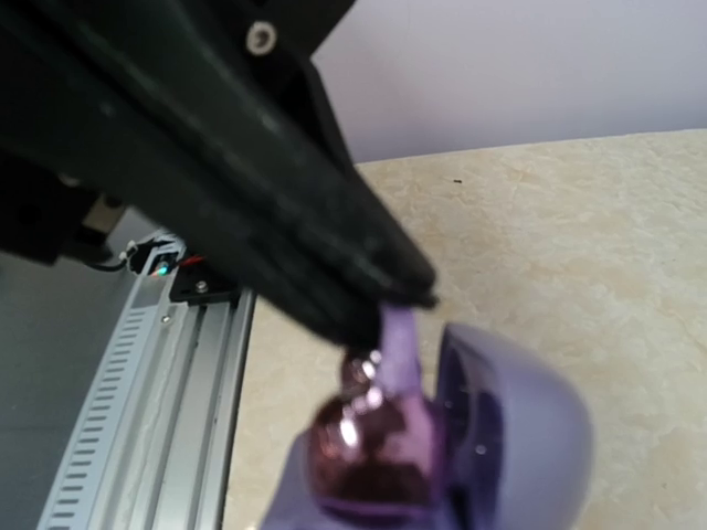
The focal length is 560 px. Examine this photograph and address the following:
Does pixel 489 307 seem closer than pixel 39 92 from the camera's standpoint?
No

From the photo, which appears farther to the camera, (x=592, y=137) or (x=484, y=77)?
(x=592, y=137)

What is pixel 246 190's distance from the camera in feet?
0.21

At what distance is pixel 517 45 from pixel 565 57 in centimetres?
7.2

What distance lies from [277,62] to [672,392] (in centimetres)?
37.8

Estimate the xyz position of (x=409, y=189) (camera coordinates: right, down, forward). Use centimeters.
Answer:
(7.2, -9.0, 66.1)

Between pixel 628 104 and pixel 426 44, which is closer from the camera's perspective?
pixel 426 44

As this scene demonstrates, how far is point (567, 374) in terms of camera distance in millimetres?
395

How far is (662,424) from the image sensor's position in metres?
0.34

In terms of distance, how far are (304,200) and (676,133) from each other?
2.705ft

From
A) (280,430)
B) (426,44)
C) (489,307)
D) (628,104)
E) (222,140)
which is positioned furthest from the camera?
(628,104)

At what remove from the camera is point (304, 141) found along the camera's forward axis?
64 mm

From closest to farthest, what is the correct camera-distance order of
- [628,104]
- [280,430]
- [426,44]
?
[280,430]
[426,44]
[628,104]

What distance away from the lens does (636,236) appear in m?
0.53

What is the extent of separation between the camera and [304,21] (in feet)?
0.40

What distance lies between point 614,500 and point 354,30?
0.60 metres

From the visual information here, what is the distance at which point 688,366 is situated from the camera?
0.38m

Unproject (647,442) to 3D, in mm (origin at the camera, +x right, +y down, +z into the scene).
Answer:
(197, 116, 335)

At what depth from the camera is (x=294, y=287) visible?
2.45 inches

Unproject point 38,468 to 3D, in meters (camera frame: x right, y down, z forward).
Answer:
(-0.231, 0.152, 0.376)

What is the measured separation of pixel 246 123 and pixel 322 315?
0.079ft

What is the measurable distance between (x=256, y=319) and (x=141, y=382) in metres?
0.11

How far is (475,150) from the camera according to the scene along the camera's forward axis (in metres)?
0.73
